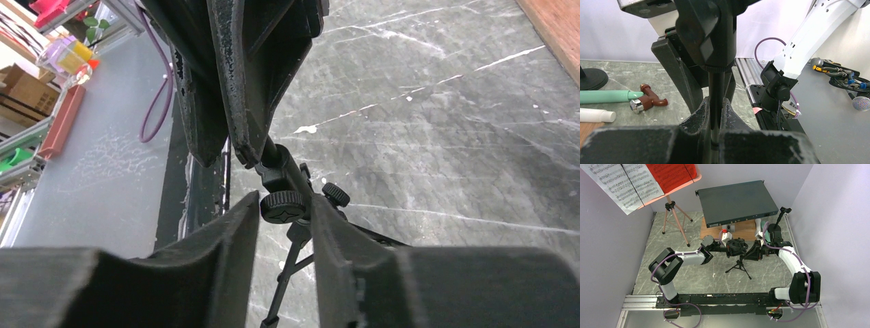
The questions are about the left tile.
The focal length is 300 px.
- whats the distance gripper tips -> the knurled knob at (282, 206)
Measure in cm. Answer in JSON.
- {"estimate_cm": 0.6}
